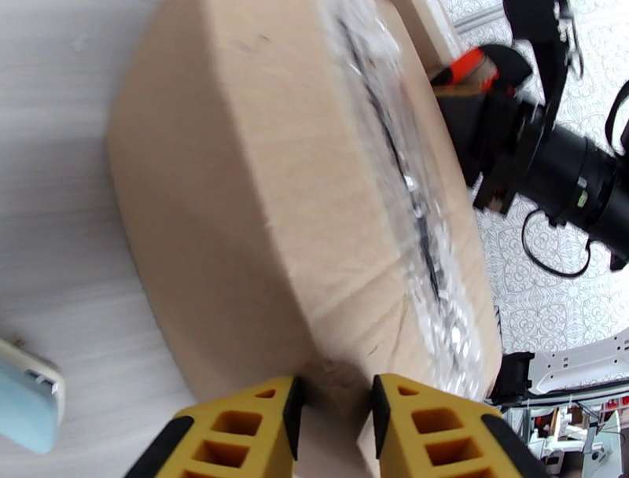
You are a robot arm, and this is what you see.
Distance of the surface at (x=189, y=189) from the lens in cm? Answer: 9.9 centimetres
Pick the nearer of the surface at (x=93, y=214) and the surface at (x=122, y=143). Answer: The surface at (x=122, y=143)
The surface at (x=369, y=204) or the surface at (x=107, y=398), farther from camera? Answer: The surface at (x=107, y=398)
From the camera, how far is the surface at (x=264, y=361) in cm? Answer: 9.8 centimetres
What's the depth to the surface at (x=413, y=383) in cm? Answer: 7.9 centimetres
